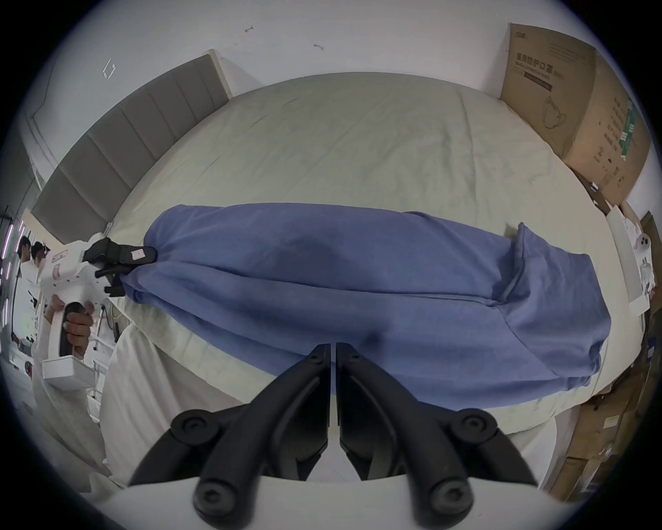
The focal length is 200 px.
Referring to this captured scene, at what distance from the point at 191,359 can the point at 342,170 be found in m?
0.30

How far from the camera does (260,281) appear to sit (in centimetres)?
17.4

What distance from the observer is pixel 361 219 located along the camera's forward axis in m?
0.18

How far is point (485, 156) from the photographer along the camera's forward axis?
0.23 m

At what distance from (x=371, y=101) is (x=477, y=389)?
1.865ft

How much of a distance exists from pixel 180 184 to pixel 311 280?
0.40 m

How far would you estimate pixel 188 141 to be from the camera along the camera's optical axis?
0.49 m

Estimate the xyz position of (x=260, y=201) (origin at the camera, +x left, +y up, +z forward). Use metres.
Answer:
(0.093, 0.085, 0.241)

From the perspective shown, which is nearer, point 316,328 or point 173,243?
point 316,328

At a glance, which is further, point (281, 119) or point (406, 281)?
point (281, 119)

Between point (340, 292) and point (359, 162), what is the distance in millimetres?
191

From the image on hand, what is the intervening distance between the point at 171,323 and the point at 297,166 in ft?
0.91

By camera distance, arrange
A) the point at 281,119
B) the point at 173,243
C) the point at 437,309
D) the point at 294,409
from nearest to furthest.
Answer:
the point at 294,409 → the point at 437,309 → the point at 173,243 → the point at 281,119

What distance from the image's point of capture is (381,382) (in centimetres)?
6.7

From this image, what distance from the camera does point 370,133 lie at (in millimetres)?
285

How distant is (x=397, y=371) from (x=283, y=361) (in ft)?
0.31

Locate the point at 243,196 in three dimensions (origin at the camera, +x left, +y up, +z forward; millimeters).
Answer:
(125, 100, 254)

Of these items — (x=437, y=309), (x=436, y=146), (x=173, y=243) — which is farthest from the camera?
(x=436, y=146)

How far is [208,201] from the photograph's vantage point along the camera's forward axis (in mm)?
266

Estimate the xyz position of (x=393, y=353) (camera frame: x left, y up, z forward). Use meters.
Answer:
(-0.049, -0.070, 0.140)

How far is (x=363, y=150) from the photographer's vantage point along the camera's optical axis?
261 mm

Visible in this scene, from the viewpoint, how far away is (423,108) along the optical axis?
1.091ft
